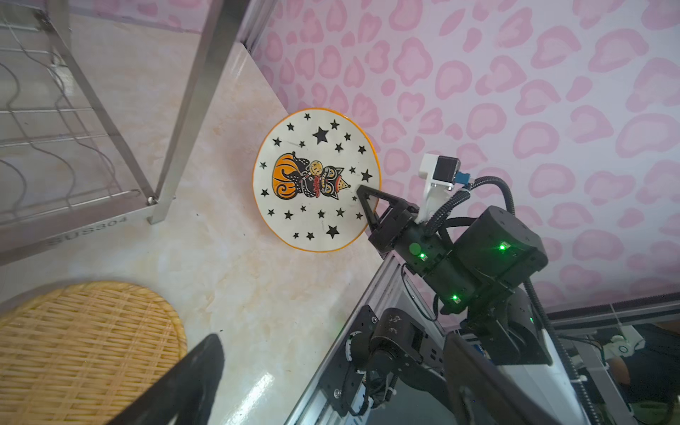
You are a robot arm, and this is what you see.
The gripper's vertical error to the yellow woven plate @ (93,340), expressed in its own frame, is 0.145 meters down.
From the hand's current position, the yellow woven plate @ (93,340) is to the left.
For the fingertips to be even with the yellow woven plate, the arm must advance 0.109 meters.
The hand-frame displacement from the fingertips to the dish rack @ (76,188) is 0.330 meters left, 0.024 meters down and 0.224 meters forward.
